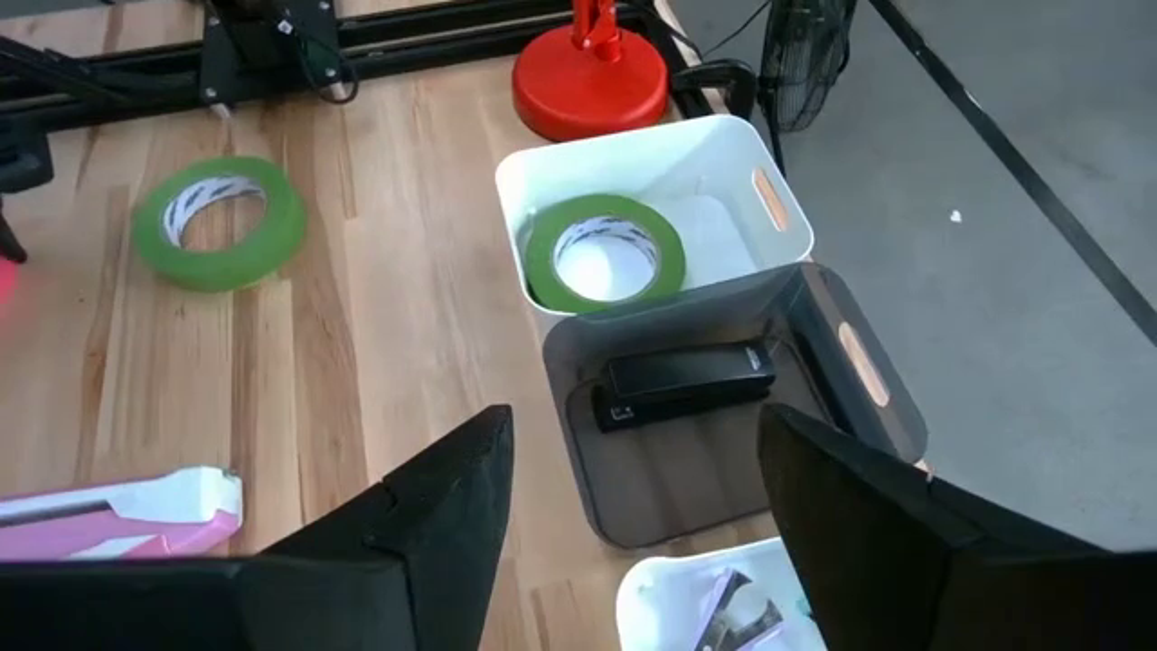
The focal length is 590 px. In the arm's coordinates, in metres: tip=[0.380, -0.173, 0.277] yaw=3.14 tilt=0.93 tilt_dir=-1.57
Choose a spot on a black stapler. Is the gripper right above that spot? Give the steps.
Black stapler: pixel (664, 386)
Going straight down, the gripper lands at: (606, 612)
Error right in the picture ≈ 0.037 m
Error up in the picture ≈ 0.124 m
Picture right, in the arm's axes = (cos(yaw), sin(yaw)) = (cos(3.14), sin(3.14)) = (-1.000, 0.002)
Picture up, in the arm's axes = (-sin(yaw), cos(yaw)) = (-0.002, -1.000)
Move = error right × picture right + error up × picture up = 0.037 × (-1.000, 0.002) + 0.124 × (-0.002, -1.000) = (-0.037, -0.124) m
Target = tip + move = (0.380, -0.173) + (-0.037, -0.124) = (0.343, -0.297) m
Length of the move = √((-0.037)² + (-0.124)²) = 0.129 m
Lined up (within 0.02 m)? 0.129 ≥ 0.02, so no
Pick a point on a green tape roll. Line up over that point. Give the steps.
Green tape roll: pixel (223, 270)
Going straight down, the gripper lands at: (606, 612)
Error right in the picture ≈ -0.290 m
Error up in the picture ≈ 0.229 m
Picture right, in the arm's axes = (cos(yaw), sin(yaw)) = (cos(3.14), sin(3.14)) = (-1.000, 0.002)
Picture up, in the arm's axes = (-sin(yaw), cos(yaw)) = (-0.002, -1.000)
Move = error right × picture right + error up × picture up = -0.290 × (-1.000, 0.002) + 0.229 × (-0.002, -1.000) = (0.290, -0.230) m
Target = tip + move = (0.380, -0.173) + (0.290, -0.230) = (0.670, -0.403) m
Length of the move = √(0.290² + (-0.230)²) = 0.370 m
Lined up to begin with (within 0.02 m)? 0.370 ≥ 0.02, so no
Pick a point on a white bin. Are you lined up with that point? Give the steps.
White bin: pixel (693, 165)
Going straight down, the gripper lands at: (606, 612)
Error right in the picture ≈ 0.073 m
Error up in the picture ≈ 0.324 m
Picture right, in the arm's axes = (cos(yaw), sin(yaw)) = (cos(3.14), sin(3.14)) = (-1.000, 0.002)
Picture up, in the arm's axes = (-sin(yaw), cos(yaw)) = (-0.002, -1.000)
Move = error right × picture right + error up × picture up = 0.073 × (-1.000, 0.002) + 0.324 × (-0.002, -1.000) = (-0.074, -0.324) m
Target = tip + move = (0.380, -0.173) + (-0.074, -0.324) = (0.306, -0.497) m
Length of the move = √((-0.074)² + (-0.324)²) = 0.332 m
Lined up (within 0.02 m)? 0.332 ≥ 0.02, so no
